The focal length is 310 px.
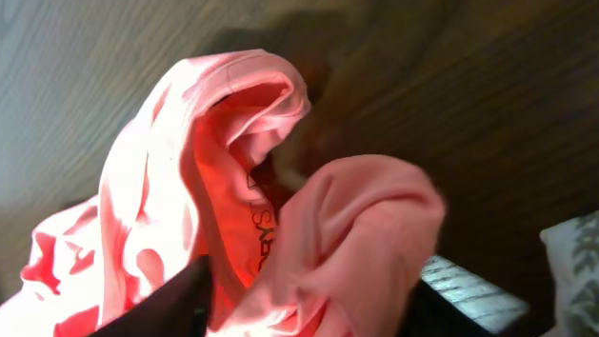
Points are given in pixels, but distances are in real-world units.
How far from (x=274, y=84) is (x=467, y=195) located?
0.235ft

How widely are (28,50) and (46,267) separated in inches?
7.05

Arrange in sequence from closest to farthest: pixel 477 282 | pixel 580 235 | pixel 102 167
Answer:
pixel 580 235 < pixel 477 282 < pixel 102 167

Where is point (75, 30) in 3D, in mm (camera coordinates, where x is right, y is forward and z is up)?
(-155, 210, 95)

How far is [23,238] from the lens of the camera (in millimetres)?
321

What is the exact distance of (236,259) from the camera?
110mm

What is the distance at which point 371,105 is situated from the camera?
110 mm

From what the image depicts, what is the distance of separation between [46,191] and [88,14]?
0.553 feet

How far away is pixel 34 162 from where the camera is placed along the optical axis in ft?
0.912

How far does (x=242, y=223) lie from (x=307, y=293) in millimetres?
44

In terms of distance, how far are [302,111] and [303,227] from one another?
0.147 feet

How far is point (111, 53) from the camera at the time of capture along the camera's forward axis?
19.1 centimetres

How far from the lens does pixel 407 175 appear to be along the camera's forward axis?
0.285ft

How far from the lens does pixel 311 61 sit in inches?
4.72

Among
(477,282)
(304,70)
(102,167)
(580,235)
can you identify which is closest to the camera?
(580,235)

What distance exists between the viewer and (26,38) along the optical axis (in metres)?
0.253

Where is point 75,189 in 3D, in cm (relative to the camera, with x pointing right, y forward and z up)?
(-17.8, 24.2, -1.7)

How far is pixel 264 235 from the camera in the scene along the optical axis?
117mm

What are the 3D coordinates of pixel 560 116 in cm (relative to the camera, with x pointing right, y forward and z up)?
(7.1, 8.3, 1.4)

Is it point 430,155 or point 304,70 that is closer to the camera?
point 430,155

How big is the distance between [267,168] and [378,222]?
0.069 meters

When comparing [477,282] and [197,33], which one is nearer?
[477,282]

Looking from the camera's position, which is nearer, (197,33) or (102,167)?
(197,33)
